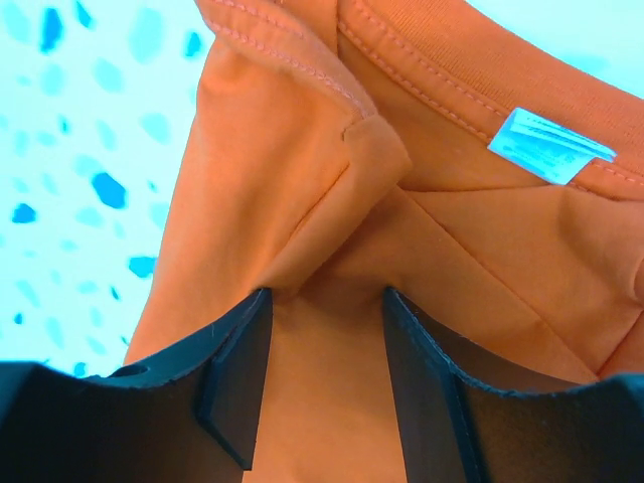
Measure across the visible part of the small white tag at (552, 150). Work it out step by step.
Actual size ≈ 1.5 cm
Endpoints: (540, 177), (563, 127)
Apparent size = √((563 - 540)² + (177 - 127)²) = 55 px
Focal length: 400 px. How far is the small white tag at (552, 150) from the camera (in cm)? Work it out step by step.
Distance = focal length · actual size / apparent size = 400 · 1.5 / 55 = 10.9 cm
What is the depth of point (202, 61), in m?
0.149
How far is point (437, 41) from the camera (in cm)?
12.0
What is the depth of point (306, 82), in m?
0.127
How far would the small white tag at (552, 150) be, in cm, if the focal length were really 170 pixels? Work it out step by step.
Distance = focal length · actual size / apparent size = 170 · 1.5 / 55 = 4.6 cm
